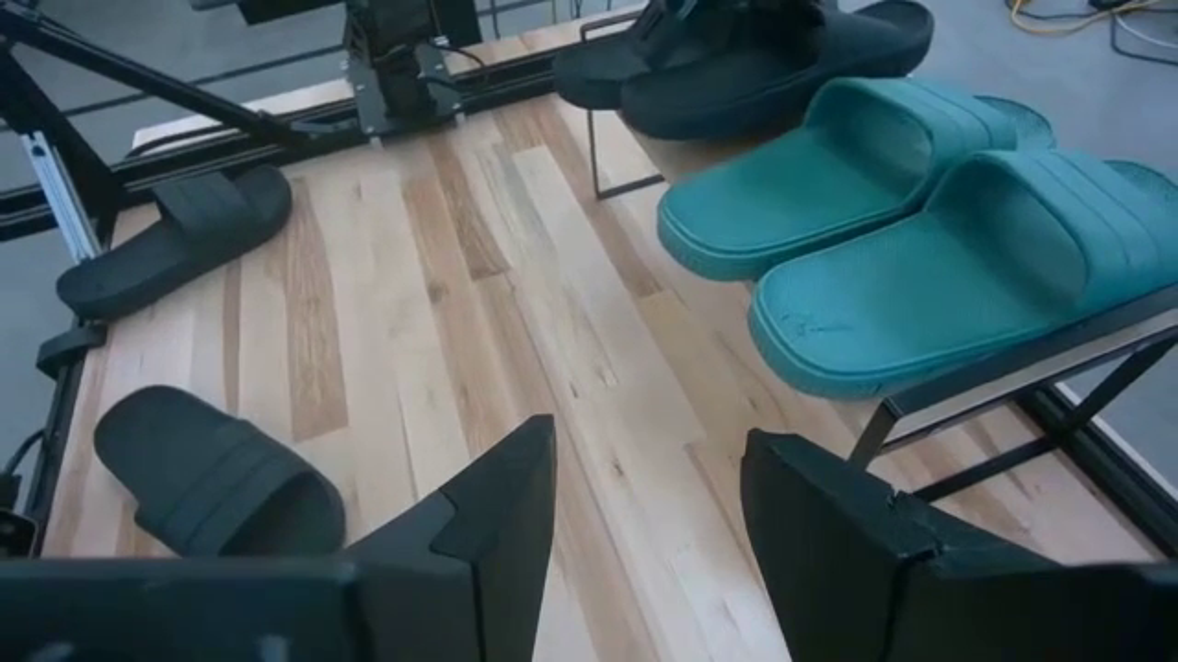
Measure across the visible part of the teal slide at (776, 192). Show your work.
Real size ≈ 20.3 cm
Endpoints: (665, 246), (974, 98)
Size in pixels = √((974 - 665)² + (246 - 98)²) = 343 px
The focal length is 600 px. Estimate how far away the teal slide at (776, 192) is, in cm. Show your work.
Depth = focal length × real size / size in pixels = 600 × 20.3 / 343 = 35.5 cm
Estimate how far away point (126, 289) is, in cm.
57.1
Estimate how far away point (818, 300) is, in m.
0.299
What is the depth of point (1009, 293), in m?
0.295
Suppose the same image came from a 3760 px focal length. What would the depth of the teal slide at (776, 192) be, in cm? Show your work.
Depth = focal length × real size / size in pixels = 3760 × 20.3 / 343 = 222.5 cm
